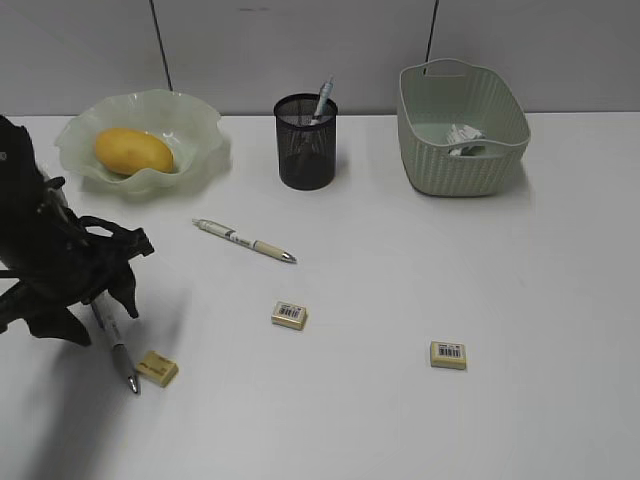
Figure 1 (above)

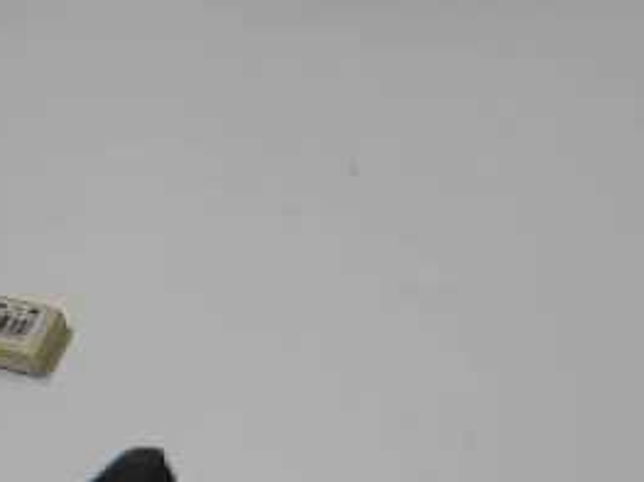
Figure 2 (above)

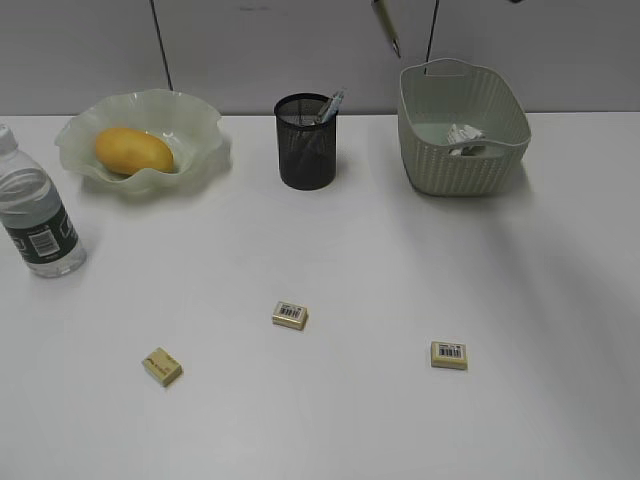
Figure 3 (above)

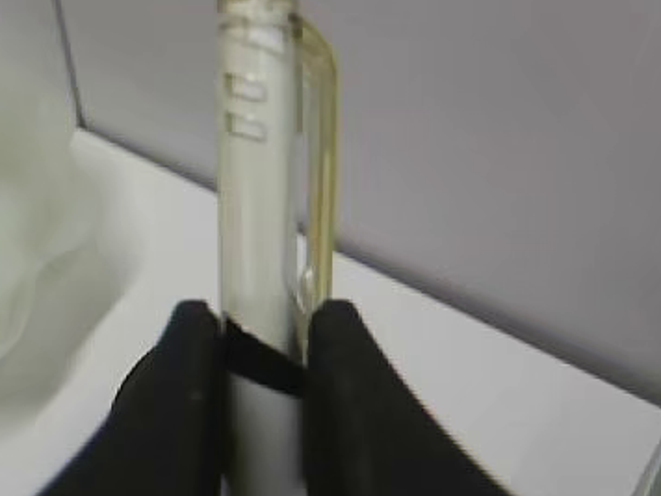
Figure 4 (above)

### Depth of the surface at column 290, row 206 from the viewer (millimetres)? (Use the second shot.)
448 mm.

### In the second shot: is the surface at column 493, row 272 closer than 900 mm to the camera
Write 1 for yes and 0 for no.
1

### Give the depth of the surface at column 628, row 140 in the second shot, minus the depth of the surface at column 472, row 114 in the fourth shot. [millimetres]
65 mm.

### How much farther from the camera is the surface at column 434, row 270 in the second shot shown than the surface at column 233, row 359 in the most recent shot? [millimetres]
313 mm.

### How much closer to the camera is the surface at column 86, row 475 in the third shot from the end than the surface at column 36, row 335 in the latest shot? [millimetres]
64 mm.

